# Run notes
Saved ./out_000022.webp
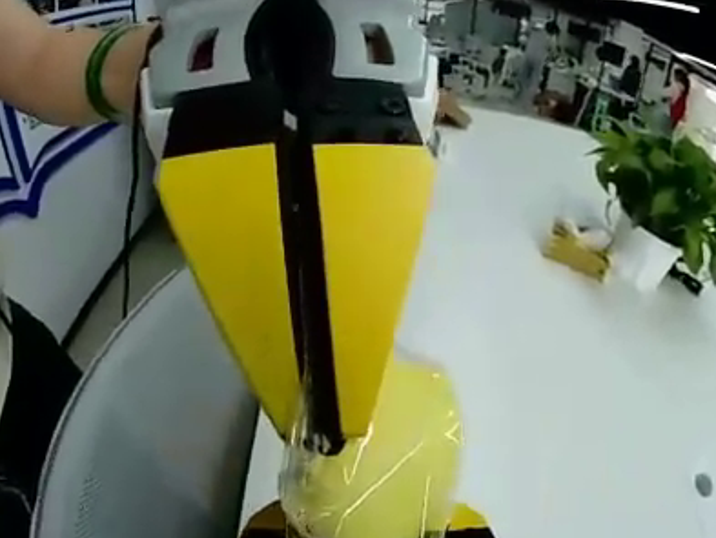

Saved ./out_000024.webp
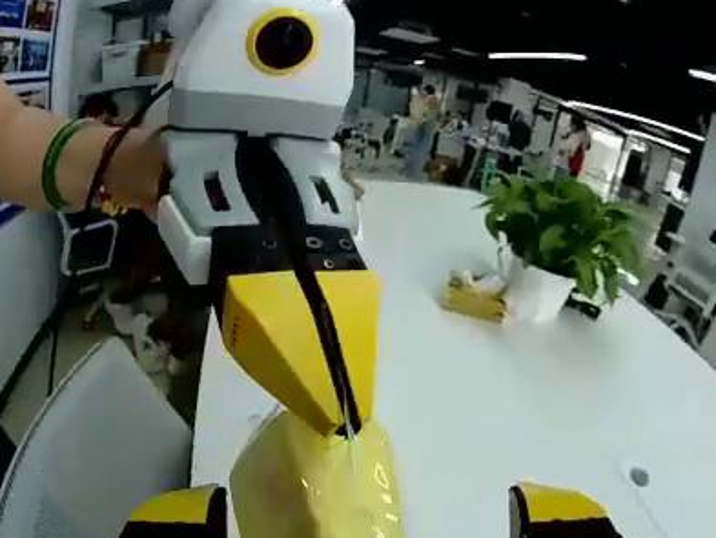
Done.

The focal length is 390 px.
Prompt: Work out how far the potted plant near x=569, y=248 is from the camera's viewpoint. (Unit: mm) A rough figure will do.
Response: 666

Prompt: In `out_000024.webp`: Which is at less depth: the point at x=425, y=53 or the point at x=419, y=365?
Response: point at x=419, y=365

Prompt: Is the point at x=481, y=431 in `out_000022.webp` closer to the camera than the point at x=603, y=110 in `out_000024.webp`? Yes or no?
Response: yes

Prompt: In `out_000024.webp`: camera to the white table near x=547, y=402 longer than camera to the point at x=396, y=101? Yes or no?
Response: no

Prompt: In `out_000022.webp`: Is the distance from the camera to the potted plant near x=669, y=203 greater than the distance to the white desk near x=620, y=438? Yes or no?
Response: yes

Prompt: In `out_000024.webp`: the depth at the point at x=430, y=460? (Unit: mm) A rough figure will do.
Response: 431

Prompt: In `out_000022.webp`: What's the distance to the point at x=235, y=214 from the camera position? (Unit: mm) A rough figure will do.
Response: 65

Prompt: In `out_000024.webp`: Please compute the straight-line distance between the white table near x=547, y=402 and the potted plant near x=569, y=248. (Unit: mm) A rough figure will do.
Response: 302

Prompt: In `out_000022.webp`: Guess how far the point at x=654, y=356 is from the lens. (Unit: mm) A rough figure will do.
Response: 491

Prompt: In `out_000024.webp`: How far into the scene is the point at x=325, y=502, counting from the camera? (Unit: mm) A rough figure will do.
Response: 95

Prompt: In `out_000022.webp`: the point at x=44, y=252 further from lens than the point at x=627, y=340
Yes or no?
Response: yes

